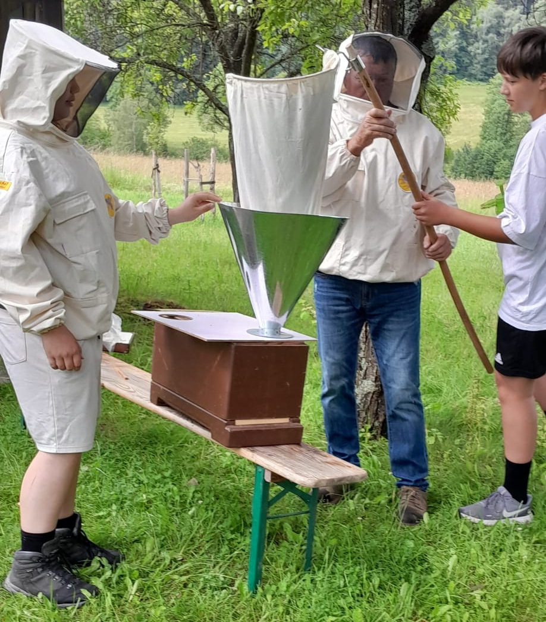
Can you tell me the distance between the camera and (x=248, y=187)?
2438 mm

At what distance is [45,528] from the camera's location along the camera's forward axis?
245cm

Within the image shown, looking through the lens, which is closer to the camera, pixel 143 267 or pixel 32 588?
pixel 32 588

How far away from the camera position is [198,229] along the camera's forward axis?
12.4 m

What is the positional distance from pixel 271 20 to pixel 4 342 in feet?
17.5

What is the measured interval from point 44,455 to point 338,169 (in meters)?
1.53

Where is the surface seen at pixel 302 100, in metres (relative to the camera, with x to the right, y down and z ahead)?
(0.10, -0.68, 2.28)

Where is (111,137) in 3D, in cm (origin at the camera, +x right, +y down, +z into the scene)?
(-692, -743, 2994)

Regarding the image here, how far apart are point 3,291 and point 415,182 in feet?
5.04

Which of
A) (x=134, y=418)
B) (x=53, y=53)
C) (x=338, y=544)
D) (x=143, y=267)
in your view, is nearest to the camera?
(x=53, y=53)

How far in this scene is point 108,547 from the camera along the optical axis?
287cm

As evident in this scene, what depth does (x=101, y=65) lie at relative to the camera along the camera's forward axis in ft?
7.52

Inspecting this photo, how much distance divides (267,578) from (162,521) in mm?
590

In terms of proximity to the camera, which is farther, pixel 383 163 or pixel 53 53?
pixel 383 163

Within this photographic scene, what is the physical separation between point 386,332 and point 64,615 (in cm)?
168

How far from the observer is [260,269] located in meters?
2.52

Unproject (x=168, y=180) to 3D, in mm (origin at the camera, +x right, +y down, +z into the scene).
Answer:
(-3230, -4017, 21500)

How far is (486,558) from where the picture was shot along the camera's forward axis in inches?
110

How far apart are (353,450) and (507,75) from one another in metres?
1.74

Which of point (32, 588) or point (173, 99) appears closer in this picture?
point (32, 588)

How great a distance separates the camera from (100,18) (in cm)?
1021

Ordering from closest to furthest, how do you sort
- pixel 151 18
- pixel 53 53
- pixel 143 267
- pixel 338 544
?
pixel 53 53
pixel 338 544
pixel 143 267
pixel 151 18

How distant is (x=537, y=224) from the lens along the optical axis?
2648 millimetres
